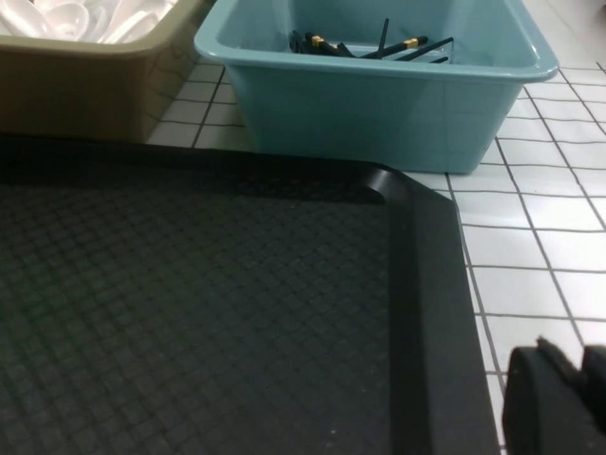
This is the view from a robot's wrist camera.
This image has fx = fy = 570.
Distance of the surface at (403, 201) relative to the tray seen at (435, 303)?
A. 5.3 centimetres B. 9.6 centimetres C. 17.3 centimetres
B. 9.6 centimetres

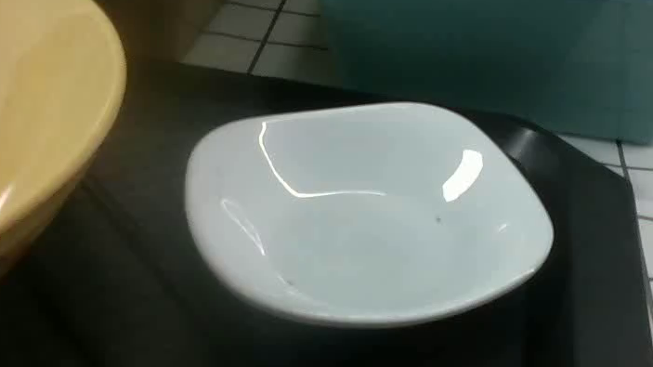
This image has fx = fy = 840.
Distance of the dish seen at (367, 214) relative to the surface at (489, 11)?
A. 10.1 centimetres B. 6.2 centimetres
A. 10.1 centimetres

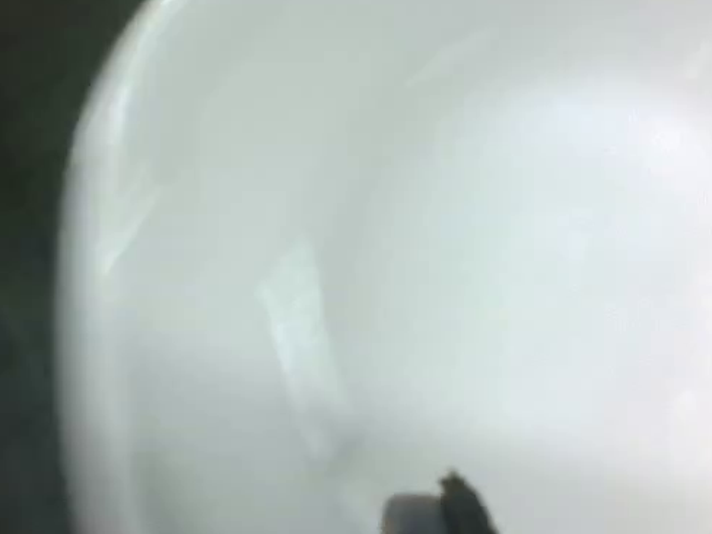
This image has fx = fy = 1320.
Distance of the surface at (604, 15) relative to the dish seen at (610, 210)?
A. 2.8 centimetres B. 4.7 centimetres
A. 2.8 centimetres

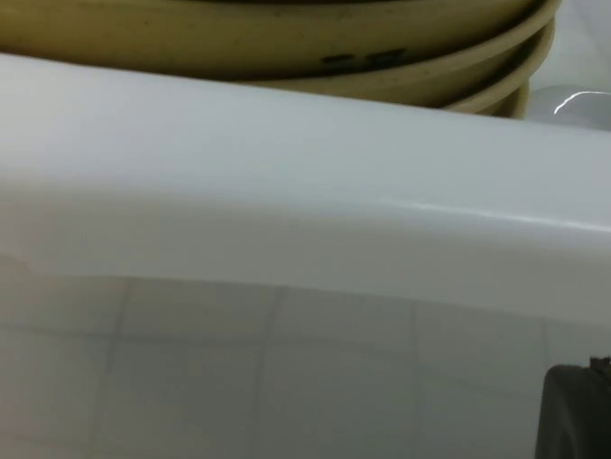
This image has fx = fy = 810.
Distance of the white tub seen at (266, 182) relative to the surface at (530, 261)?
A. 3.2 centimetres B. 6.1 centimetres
A. 3.2 centimetres

